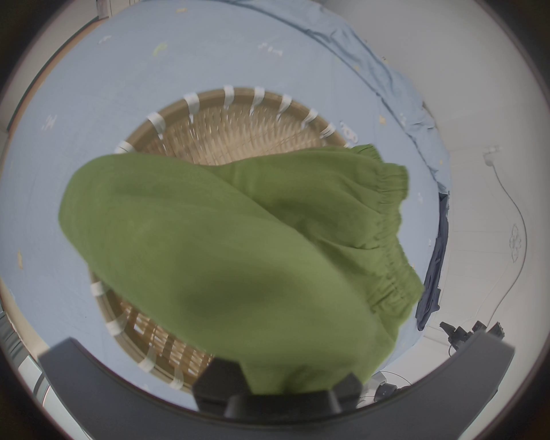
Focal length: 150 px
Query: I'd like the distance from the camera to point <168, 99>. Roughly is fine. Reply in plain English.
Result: The camera is 130 millimeters from point <168, 99>.
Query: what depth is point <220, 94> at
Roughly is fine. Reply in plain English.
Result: About 87 millimeters from the camera.
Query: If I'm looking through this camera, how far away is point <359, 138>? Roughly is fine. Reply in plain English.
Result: Around 252 millimeters.
